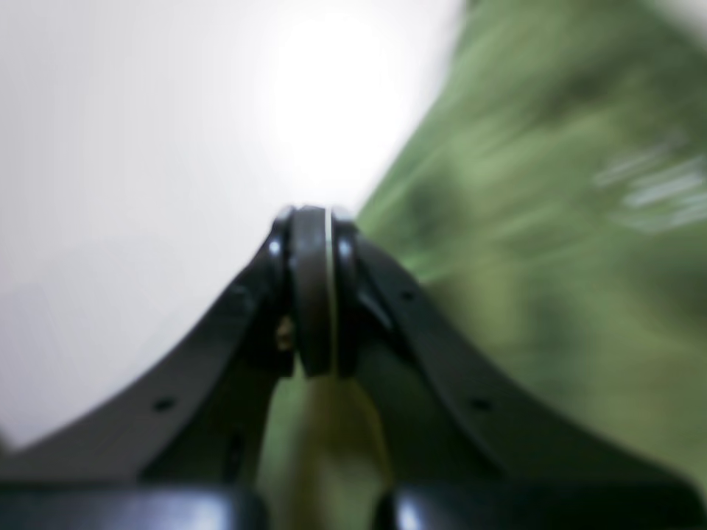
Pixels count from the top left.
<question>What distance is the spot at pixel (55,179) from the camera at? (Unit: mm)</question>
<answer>I'd say 175 mm.</answer>
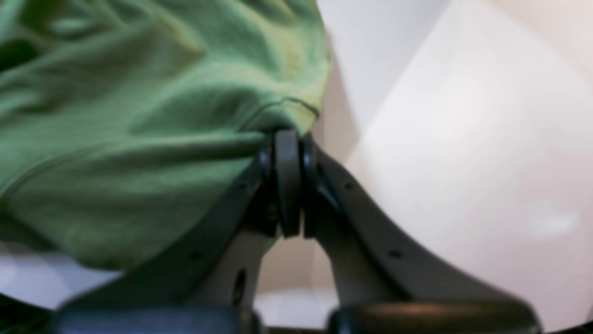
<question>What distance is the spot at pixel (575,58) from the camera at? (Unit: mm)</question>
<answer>I'd say 316 mm.</answer>
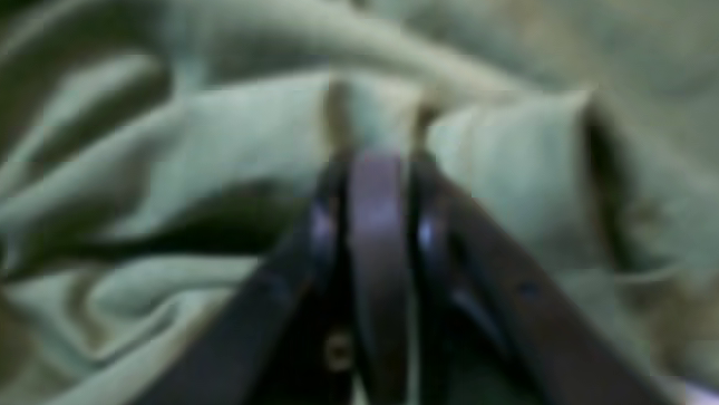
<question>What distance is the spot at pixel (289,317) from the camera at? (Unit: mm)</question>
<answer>I'd say 76 mm.</answer>
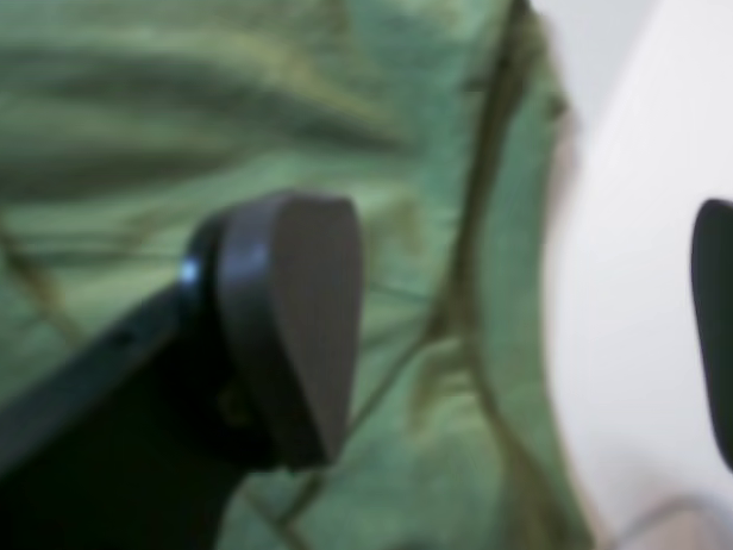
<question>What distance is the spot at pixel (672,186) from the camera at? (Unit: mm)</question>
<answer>I'd say 206 mm.</answer>
